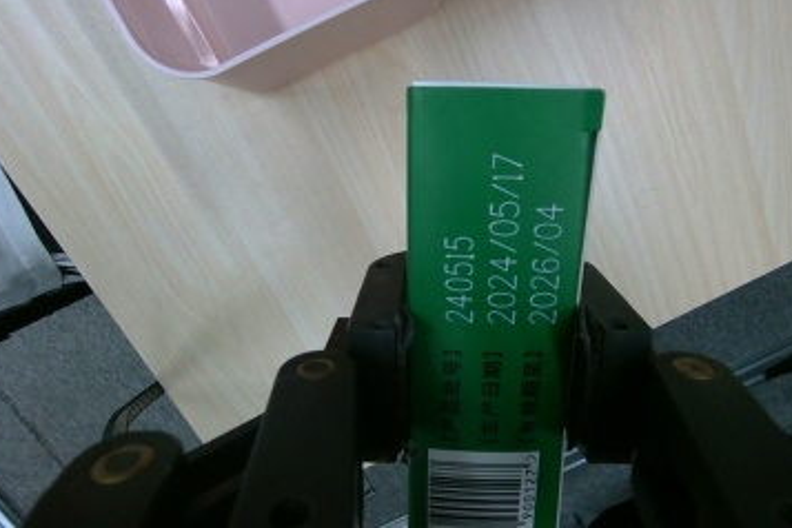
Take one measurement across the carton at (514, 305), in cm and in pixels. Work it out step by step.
True size ≈ 2.9 cm
Edges: (409, 305), (582, 305)
Size in pixels = 582 - 409 = 173 px
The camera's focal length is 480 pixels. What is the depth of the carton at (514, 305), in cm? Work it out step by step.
Depth = focal length × true size / size in pixels = 480 × 2.9 / 173 = 8.0 cm
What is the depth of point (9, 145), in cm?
30.4
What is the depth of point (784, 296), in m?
1.16
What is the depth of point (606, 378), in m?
0.08
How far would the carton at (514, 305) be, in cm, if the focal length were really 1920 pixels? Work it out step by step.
Depth = focal length × true size / size in pixels = 1920 × 2.9 / 173 = 32.2 cm
